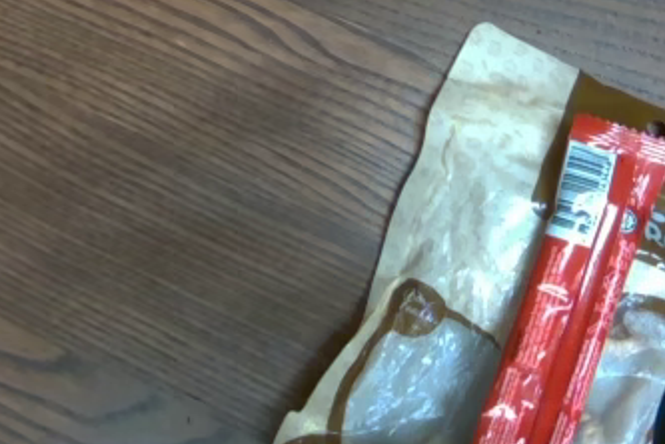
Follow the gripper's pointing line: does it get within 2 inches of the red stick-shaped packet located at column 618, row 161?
nope
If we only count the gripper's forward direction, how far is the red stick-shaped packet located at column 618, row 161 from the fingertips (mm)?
123 millimetres along the approach axis.
